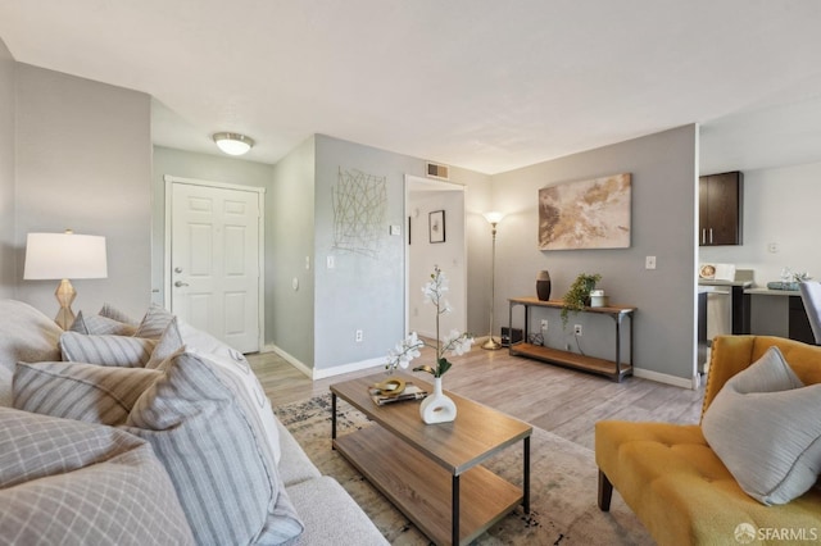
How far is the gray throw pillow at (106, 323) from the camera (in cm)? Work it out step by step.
Edge pixels: (73, 321), (135, 332)
Real size ≈ 22.5 cm
Apparent size = √((135 − 73)² + (332 − 321)²) = 63 px
Focal length ≈ 350 px
Depth = focal length × real size ÷ apparent size = 350 × 22.5 ÷ 63 = 125.0 cm
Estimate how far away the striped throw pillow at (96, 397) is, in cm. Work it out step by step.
Edge pixels: (15, 368), (156, 380)
Real size ≈ 29.3 cm
Apparent size = √((156 − 15)² + (380 − 368)²) = 142 px
Depth = focal length × real size ÷ apparent size = 350 × 29.3 ÷ 142 = 72.2 cm
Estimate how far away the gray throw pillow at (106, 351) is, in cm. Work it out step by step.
Edge pixels: (59, 346), (150, 354)
Real size ≈ 26.0 cm
Apparent size = √((150 − 59)² + (354 − 346)²) = 91 px
Depth = focal length × real size ÷ apparent size = 350 × 26.0 ÷ 91 = 100.0 cm
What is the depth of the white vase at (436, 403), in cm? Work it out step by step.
Edge pixels: (438, 377), (438, 424)
Real size ≈ 20.9 cm
Apparent size = 424 − 377 = 47 px
Depth = focal length × real size ÷ apparent size = 350 × 20.9 ÷ 47 = 155.6 cm
